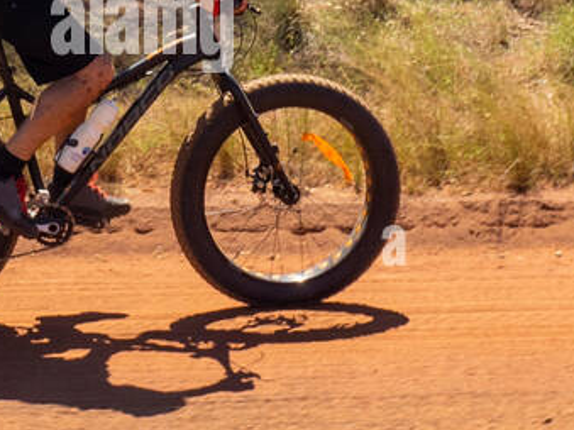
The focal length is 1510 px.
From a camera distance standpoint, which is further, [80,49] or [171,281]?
[171,281]

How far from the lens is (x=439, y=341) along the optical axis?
5.62m

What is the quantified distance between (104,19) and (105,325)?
5164 millimetres

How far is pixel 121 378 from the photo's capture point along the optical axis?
5163mm

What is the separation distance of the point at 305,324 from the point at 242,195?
681 millimetres

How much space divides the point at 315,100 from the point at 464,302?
1.04 meters

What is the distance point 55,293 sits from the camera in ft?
20.5

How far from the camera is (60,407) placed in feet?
16.0

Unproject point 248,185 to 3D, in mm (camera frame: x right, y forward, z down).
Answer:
(-161, 6122, -121)

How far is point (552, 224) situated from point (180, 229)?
7.67 feet

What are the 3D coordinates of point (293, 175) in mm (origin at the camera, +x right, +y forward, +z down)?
(24, 6348, -168)

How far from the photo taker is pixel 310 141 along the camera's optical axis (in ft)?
20.0

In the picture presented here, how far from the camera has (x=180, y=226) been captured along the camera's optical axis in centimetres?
572

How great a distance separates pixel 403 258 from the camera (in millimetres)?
6707

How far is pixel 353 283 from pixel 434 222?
1172 mm

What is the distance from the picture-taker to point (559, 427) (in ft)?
15.6

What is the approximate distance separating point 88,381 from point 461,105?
12.6 feet

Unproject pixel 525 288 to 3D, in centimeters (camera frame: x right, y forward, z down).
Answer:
(98, 644, 30)

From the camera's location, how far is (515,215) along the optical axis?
7395mm
